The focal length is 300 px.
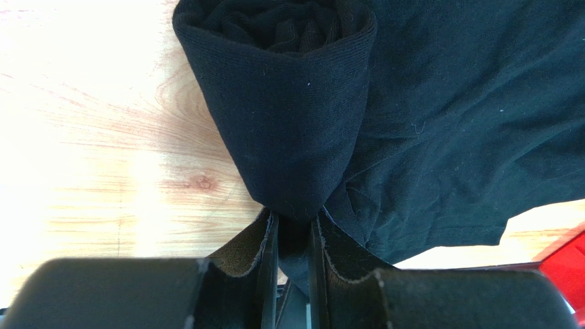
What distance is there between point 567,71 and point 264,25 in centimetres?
17.6

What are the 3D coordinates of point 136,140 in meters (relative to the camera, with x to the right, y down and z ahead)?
(-0.073, -0.012, 0.135)

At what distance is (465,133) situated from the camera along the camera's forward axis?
18.5cm

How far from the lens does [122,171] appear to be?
14.3 centimetres

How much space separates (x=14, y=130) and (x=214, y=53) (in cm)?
9.5

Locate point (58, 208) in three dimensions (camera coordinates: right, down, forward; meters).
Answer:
(-0.120, 0.021, 0.148)

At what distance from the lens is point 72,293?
0.101 ft

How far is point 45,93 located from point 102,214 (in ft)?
0.231

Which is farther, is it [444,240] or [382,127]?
[444,240]

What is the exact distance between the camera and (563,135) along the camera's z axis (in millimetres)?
208

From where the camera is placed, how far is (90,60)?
0.358 feet

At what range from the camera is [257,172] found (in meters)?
0.114

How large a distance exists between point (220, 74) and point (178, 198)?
94mm

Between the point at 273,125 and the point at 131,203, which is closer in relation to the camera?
the point at 273,125

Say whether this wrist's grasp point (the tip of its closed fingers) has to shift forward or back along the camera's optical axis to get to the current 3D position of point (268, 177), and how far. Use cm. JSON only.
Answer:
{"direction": "back", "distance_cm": 3.4}

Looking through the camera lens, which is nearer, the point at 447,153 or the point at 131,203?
the point at 131,203

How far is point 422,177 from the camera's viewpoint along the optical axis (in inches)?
7.89

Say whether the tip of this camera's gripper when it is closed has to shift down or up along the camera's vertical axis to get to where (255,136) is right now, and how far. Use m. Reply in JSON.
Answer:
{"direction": "up", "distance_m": 0.030}

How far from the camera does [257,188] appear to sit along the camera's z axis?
11.9 cm

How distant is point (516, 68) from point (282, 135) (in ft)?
0.454

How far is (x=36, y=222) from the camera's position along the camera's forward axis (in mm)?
150

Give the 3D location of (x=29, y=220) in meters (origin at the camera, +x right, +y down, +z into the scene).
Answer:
(-0.134, 0.027, 0.148)

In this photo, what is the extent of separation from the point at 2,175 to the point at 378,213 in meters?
0.205

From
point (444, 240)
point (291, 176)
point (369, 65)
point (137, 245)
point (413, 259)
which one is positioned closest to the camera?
point (291, 176)

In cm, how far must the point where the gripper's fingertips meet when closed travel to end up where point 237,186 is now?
4.0

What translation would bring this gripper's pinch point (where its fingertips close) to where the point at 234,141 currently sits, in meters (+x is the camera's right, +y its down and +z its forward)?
(-0.022, -0.028, -0.040)

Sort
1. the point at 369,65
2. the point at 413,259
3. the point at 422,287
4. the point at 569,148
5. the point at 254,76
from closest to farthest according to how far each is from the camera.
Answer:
the point at 422,287 < the point at 254,76 < the point at 369,65 < the point at 569,148 < the point at 413,259
